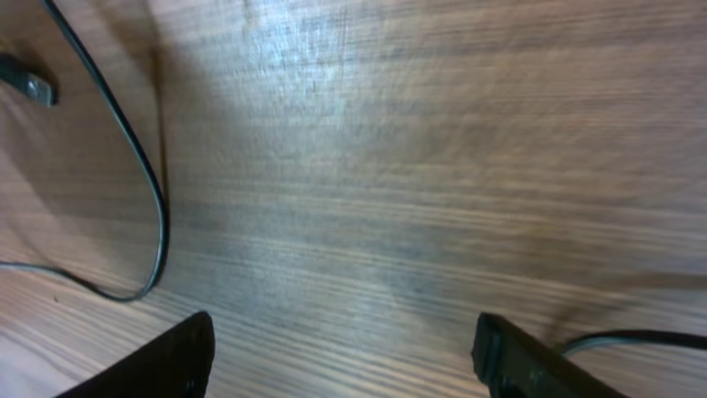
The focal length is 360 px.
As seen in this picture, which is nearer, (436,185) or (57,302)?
(436,185)

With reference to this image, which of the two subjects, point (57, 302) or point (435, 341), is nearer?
point (435, 341)

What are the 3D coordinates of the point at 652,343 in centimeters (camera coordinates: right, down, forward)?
(8.4, 4.0, 9.9)

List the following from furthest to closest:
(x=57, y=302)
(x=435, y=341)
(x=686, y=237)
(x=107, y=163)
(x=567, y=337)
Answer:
1. (x=57, y=302)
2. (x=107, y=163)
3. (x=435, y=341)
4. (x=567, y=337)
5. (x=686, y=237)

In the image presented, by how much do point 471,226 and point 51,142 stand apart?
0.727 feet

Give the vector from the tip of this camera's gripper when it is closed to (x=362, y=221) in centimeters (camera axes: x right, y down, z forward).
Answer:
(0.5, -2.6, 3.2)

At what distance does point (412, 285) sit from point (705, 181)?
0.271ft

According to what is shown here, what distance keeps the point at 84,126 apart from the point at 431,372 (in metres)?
0.197

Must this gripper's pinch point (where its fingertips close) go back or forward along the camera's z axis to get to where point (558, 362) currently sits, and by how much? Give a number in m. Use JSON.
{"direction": "back", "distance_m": 0.028}

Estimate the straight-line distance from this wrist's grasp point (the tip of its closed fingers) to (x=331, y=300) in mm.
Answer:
51

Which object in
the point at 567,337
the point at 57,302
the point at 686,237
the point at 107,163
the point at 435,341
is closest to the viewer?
the point at 686,237

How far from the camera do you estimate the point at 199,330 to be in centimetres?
8.4

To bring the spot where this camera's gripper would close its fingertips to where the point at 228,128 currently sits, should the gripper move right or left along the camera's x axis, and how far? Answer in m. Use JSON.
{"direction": "left", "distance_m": 0.047}

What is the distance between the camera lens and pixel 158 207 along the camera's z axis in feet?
0.554

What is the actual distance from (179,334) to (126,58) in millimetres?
128

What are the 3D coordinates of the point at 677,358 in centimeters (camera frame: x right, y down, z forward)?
(9.0, 4.4, 9.8)

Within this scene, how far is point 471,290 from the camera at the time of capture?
118 millimetres

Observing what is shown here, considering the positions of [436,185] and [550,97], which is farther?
[436,185]

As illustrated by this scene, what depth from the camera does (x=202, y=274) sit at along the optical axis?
0.578ft

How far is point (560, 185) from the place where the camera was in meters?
0.096

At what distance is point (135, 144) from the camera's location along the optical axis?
16.2cm

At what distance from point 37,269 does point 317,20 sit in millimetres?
282

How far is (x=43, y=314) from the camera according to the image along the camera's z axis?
28.0 centimetres

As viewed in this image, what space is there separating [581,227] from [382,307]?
72 millimetres

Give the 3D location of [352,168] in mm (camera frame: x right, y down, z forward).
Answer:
(1, -10, 121)

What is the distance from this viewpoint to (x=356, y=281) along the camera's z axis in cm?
13.7

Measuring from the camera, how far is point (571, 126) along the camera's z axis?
0.090 metres
